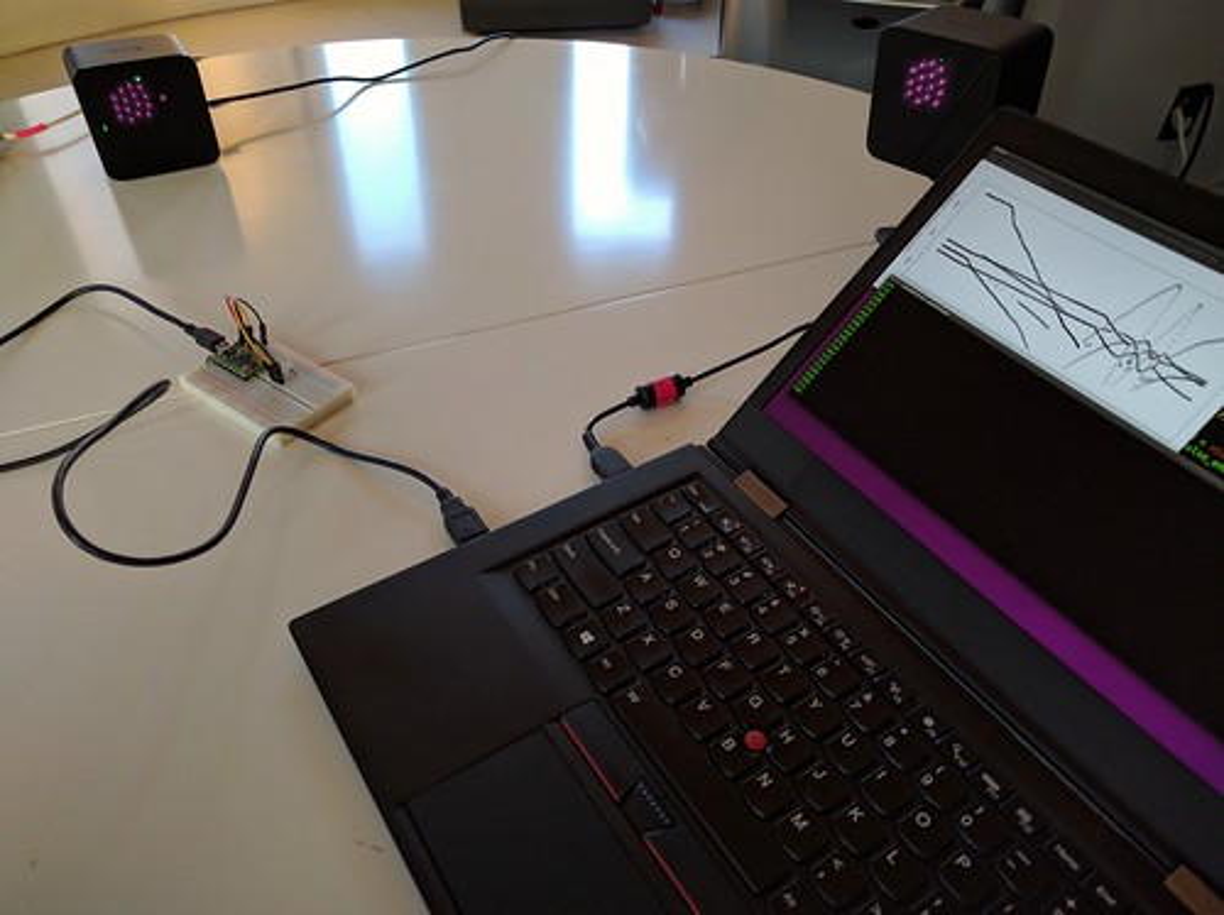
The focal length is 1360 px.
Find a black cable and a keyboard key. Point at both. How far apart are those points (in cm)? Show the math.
Black cable: at (449, 500), depth ≈ 59.8 cm
Keyboard key: at (706, 791), depth ≈ 48.6 cm
Offset across the image ≈ 14.5 cm
Depth offset = 59.8 - 48.6 = 11.2 cm
Straight-line distance = √(offset across the image² + depth offset²) = √(14.5² + 11.2²) = 18.3 cm
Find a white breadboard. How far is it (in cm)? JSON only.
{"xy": [270, 395], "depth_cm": 65.6}
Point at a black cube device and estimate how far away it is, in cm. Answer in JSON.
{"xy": [143, 106], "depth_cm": 82.8}
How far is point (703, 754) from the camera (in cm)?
49.5
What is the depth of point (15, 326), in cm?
70.7
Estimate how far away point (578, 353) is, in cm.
69.5
